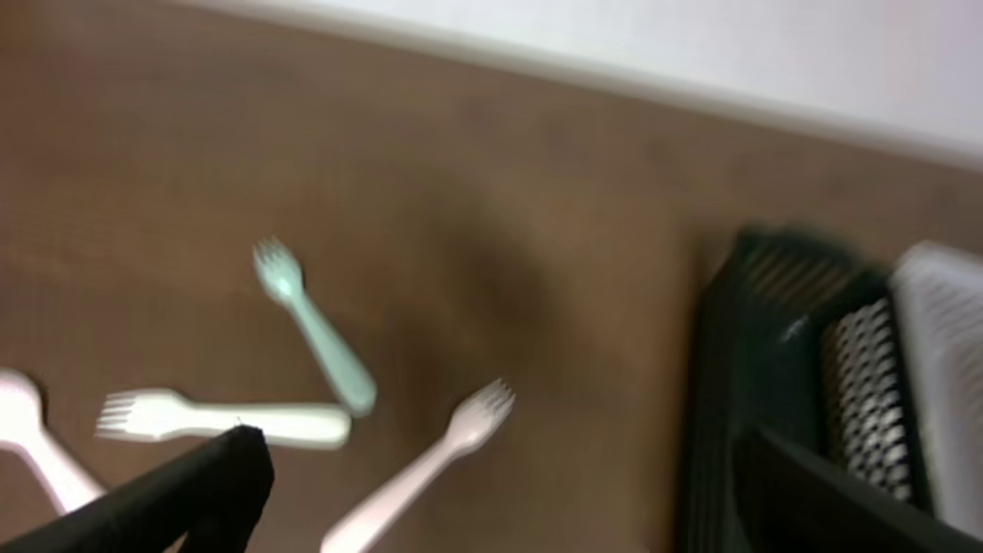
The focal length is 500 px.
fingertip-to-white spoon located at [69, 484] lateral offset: Left by 10 inches.
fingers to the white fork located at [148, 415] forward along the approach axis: 7 inches.
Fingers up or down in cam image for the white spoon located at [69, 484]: Down.
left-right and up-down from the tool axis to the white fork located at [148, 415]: Left by 9 inches, down by 6 inches.
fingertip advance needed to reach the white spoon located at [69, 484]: 6 inches.
